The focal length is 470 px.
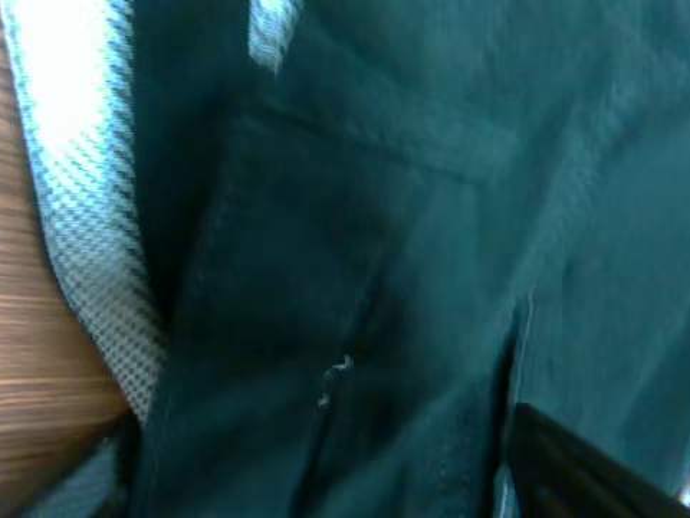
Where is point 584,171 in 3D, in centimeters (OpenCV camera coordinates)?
(8.7, -3.2, 17.0)

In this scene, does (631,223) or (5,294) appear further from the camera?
(631,223)

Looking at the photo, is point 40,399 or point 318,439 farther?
point 318,439

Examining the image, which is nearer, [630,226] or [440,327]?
[440,327]

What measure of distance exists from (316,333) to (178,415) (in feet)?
0.11

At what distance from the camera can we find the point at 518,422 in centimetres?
9.0

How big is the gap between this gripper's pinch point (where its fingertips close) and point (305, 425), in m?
0.02

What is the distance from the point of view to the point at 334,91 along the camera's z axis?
10.0 cm

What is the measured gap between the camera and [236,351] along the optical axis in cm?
9.8

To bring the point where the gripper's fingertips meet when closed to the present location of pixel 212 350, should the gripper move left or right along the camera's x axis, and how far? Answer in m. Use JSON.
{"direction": "left", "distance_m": 0.024}

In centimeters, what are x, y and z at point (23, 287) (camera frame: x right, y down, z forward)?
(-5.2, 0.5, 7.4)

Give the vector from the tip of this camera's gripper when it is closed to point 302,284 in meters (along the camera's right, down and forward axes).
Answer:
(-0.006, -0.028, 0.009)

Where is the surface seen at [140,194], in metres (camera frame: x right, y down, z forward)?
(-0.036, -0.011, 0.082)

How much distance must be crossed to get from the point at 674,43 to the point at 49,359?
24.5 centimetres

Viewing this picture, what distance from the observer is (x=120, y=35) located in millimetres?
73

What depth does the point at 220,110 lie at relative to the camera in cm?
8.8

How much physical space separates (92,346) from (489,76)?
0.12 meters

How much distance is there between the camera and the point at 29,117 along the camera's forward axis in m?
0.07

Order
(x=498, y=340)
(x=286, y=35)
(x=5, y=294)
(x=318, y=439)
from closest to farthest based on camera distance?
1. (x=5, y=294)
2. (x=286, y=35)
3. (x=318, y=439)
4. (x=498, y=340)

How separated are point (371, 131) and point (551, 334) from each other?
114 millimetres

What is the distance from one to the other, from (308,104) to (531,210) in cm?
8.8

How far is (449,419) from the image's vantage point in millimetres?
139

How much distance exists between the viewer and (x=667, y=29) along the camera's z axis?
188 millimetres

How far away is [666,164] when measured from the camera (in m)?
0.21

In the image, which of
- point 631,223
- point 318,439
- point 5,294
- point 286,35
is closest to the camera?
point 5,294

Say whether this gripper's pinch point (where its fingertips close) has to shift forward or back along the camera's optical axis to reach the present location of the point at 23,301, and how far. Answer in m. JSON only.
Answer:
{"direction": "back", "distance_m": 0.021}

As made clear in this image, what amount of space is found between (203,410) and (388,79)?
0.274ft
